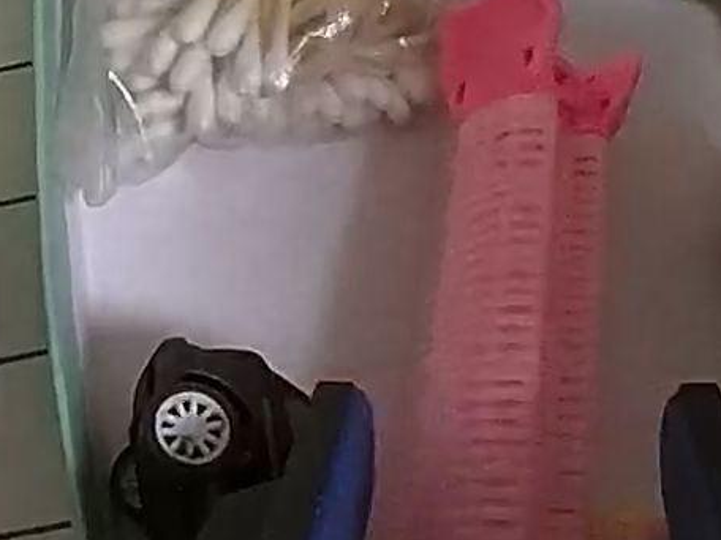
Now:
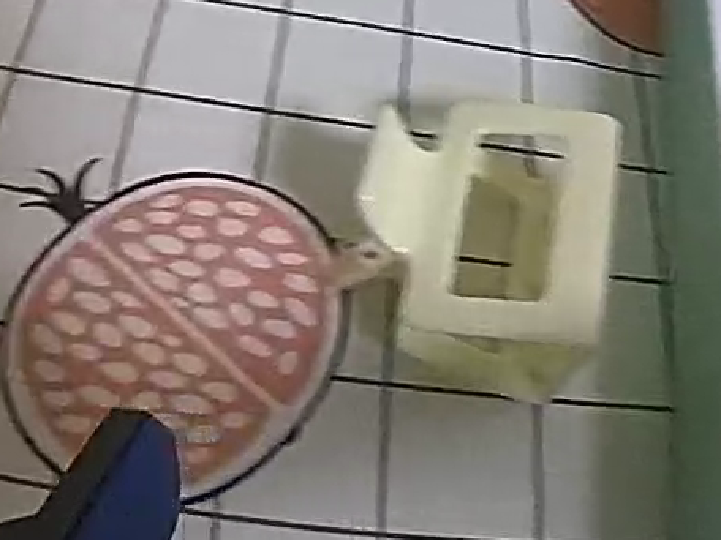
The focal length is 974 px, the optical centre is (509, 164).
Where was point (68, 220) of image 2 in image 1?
out of view
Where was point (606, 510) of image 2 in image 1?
out of view
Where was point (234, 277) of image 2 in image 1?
out of view
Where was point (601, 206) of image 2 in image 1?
out of view
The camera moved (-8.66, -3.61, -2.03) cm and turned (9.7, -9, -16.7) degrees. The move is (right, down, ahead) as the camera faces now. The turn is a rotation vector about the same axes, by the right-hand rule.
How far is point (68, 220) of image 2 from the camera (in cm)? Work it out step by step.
Same point in image 1: out of view, so can't triangulate
Depth ≈ 17.9 cm
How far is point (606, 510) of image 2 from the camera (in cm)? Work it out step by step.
Same point in image 1: out of view, so can't triangulate
Depth ≈ 17.6 cm
